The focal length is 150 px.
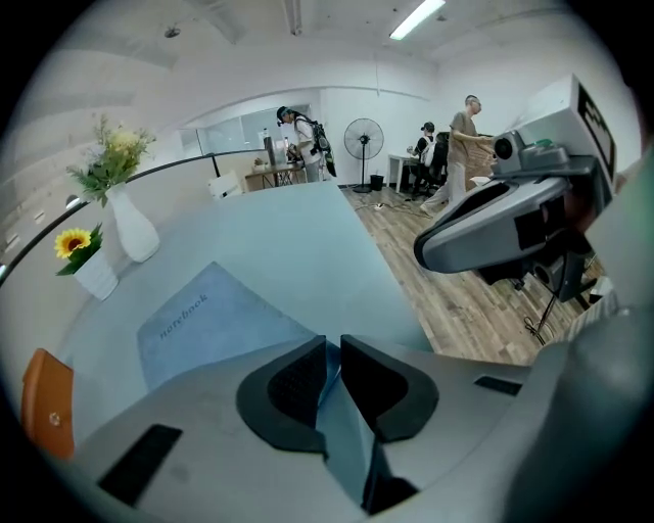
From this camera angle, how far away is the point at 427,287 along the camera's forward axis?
107.6 cm

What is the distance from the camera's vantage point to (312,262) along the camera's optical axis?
8.12 inches

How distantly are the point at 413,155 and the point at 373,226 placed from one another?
2037mm

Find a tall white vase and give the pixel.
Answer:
[127,225]

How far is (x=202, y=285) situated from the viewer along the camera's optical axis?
15.5 centimetres

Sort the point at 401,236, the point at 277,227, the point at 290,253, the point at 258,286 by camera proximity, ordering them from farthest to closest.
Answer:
the point at 401,236 > the point at 277,227 > the point at 290,253 > the point at 258,286

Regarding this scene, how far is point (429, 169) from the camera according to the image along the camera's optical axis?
2.112 meters

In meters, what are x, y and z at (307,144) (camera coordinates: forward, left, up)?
(1.821, 0.312, 1.597)

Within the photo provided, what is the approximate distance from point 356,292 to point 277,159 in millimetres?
3719

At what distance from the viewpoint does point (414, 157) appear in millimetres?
2440

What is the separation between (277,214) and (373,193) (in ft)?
10.081

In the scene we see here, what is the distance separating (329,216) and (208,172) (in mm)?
1131

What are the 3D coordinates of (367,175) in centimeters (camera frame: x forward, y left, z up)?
(310.6, -82.8, 188.4)

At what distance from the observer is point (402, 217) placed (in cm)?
205.1

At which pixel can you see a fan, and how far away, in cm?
[363,138], 249.6 cm

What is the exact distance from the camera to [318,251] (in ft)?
0.735

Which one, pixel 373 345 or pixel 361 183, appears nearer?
pixel 373 345

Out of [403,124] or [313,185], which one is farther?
[403,124]

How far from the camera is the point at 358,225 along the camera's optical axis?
0.282m
